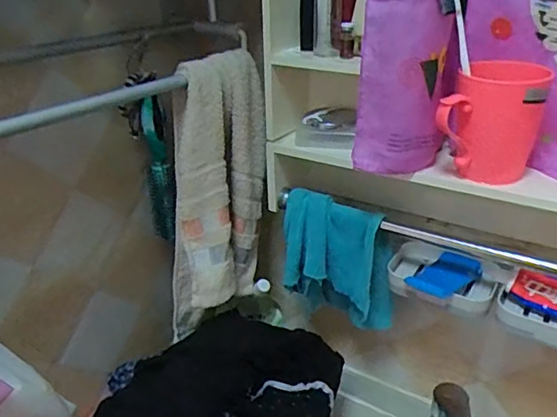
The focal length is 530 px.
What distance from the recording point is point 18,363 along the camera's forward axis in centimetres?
53.8

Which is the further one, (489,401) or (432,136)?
(489,401)

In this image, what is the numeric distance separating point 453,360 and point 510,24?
479 mm

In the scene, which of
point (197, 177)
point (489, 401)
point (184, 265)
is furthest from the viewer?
point (489, 401)

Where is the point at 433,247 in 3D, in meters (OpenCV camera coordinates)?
(0.206, 0.051, 0.701)

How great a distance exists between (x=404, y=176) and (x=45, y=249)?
43.1cm

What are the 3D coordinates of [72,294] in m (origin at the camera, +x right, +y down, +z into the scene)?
(-0.268, 0.111, 0.684)

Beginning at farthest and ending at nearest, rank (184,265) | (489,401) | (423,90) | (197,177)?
1. (489,401)
2. (184,265)
3. (197,177)
4. (423,90)

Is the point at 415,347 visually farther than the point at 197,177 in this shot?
Yes

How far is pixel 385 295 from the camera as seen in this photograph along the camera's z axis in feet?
2.320

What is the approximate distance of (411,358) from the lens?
32.09 inches

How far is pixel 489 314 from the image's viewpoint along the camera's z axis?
0.616 metres

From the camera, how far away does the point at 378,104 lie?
21.25 inches

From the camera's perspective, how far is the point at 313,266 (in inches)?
27.52

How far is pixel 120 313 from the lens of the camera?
2.423 ft

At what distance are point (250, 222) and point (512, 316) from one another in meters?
0.342

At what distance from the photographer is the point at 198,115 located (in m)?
0.601

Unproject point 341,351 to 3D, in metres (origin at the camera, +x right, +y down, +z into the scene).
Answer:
(0.104, 0.236, 0.867)

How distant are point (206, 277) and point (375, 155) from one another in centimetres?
25.7

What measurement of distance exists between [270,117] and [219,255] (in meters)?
0.185

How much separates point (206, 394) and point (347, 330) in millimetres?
287

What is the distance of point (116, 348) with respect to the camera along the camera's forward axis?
75.2cm

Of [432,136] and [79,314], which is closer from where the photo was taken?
[432,136]
